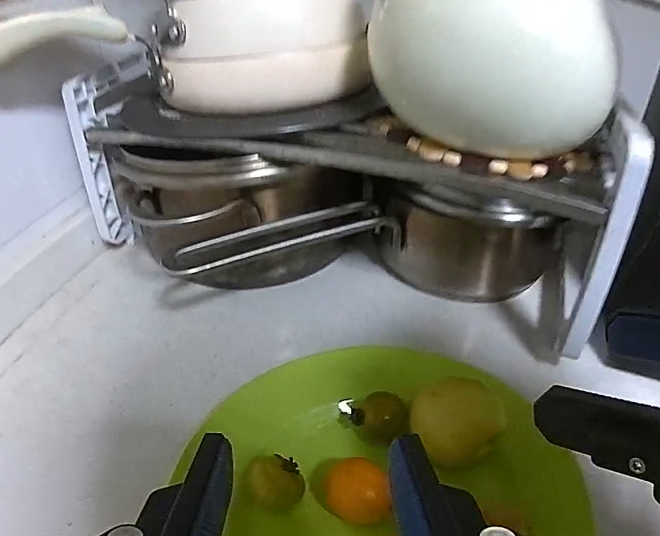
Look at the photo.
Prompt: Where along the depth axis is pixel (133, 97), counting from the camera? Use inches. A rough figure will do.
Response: 14 inches

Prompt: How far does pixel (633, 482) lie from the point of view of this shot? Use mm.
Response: 236 millimeters

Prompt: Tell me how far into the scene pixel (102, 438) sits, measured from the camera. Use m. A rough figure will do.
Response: 0.27 meters

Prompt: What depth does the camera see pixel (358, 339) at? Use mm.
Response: 339 millimeters

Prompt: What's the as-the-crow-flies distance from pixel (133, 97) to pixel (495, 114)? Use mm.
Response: 284 millimeters

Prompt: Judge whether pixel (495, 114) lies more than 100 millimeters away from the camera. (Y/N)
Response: Y

